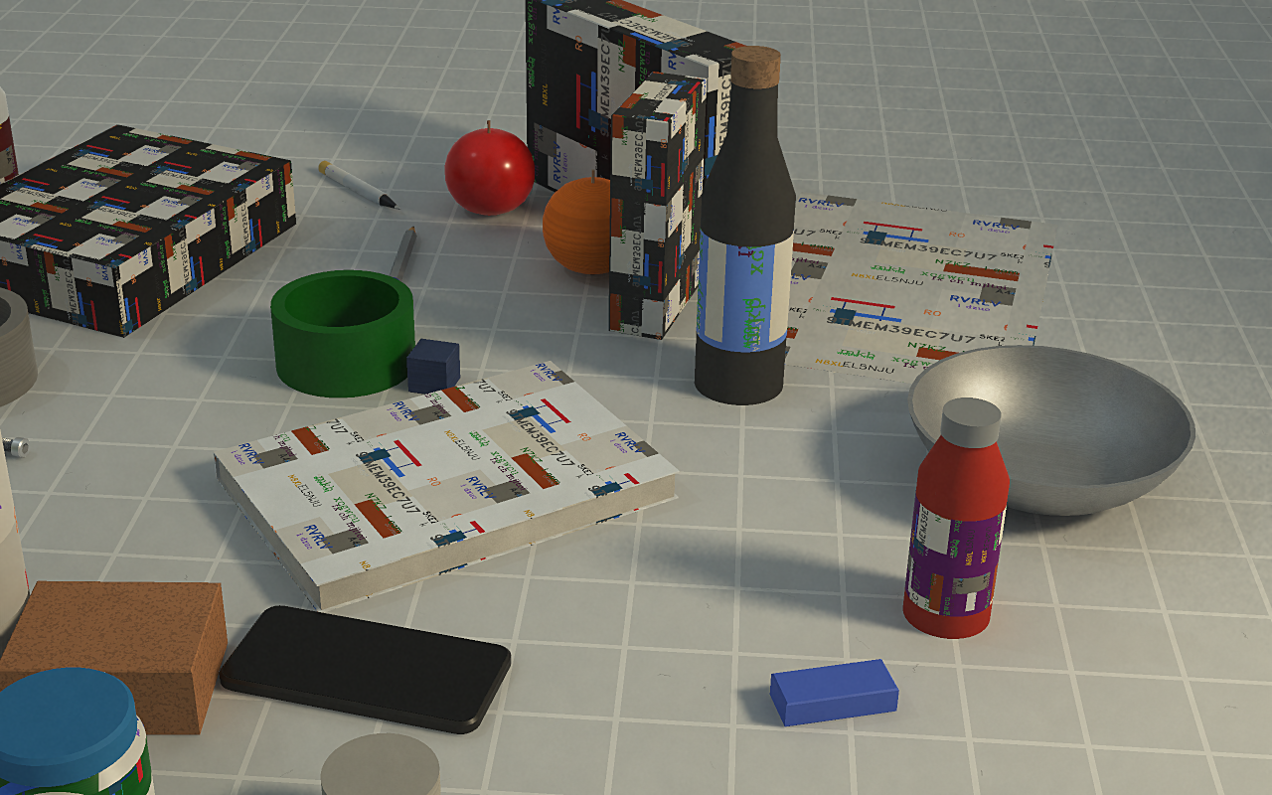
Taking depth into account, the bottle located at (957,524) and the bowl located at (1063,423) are 248 mm apart.
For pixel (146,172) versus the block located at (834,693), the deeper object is pixel (146,172).
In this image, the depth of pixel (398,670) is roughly 937 mm.
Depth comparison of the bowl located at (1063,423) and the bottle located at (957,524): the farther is the bowl.
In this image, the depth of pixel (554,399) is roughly 1160 mm.
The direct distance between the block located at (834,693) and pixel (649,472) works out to 220 mm.
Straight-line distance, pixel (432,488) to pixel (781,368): 265 mm.
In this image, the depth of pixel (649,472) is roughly 1086 mm.
